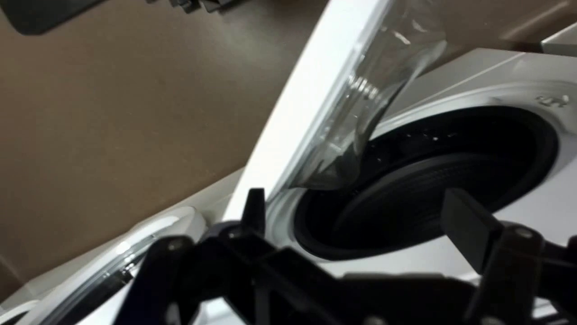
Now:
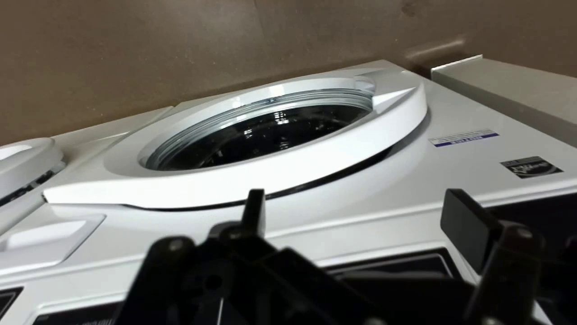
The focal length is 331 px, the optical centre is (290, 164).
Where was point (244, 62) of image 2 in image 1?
hidden
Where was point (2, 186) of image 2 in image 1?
hidden
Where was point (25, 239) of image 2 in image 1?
[217, 305]
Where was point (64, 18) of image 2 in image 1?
[170, 99]
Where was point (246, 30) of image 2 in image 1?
hidden
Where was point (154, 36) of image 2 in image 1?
[245, 92]
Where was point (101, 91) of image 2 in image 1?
[210, 153]
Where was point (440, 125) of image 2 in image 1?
out of view
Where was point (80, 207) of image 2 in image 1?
hidden
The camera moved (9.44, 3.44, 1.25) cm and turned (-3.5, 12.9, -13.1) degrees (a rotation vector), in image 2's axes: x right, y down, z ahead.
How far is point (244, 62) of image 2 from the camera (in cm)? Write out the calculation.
Same point in image 1: hidden, so can't triangulate
Depth ≈ 105.7 cm
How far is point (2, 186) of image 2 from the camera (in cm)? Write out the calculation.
Same point in image 1: hidden, so can't triangulate
Depth ≈ 55.7 cm
